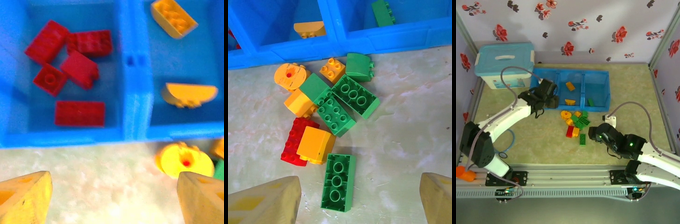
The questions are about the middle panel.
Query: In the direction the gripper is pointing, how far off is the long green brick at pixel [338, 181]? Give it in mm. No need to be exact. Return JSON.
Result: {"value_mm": 96}
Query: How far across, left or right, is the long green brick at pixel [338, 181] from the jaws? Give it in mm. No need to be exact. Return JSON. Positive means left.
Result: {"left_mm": 24}
